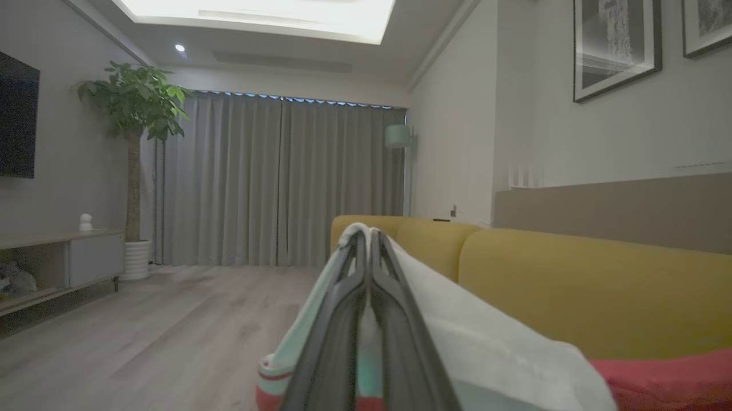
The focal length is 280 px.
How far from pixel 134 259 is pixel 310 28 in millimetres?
2599

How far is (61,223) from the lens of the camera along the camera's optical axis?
1950mm

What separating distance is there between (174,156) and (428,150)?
9.315ft

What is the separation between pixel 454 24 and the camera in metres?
2.196

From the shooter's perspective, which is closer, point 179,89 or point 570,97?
point 570,97

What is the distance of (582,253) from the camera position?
0.814 metres

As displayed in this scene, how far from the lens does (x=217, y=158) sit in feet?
10.582

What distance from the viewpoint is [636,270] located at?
0.649 m

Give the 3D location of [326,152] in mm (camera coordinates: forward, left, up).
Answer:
(3424, 481, 806)

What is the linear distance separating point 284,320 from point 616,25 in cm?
233.6

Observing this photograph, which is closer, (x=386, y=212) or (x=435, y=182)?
(x=435, y=182)

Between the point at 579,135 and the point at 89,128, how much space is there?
347.2 centimetres

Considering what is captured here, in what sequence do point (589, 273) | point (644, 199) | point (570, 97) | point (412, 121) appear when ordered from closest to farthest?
point (589, 273) → point (644, 199) → point (570, 97) → point (412, 121)

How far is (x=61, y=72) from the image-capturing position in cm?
188.8

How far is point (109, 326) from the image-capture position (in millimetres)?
1561

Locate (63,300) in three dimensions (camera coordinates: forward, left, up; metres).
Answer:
(1.868, 2.144, -0.591)

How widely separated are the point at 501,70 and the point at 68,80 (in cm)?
307.3

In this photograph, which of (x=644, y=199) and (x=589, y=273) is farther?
(x=644, y=199)

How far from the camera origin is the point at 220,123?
322.3 centimetres

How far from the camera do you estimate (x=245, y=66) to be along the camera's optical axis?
3173 mm

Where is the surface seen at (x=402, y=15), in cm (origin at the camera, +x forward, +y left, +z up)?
(227.1, -30.4, 168.1)

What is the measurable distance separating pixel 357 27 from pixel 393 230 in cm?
184.4

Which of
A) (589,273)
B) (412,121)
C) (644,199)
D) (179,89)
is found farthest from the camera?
(412,121)
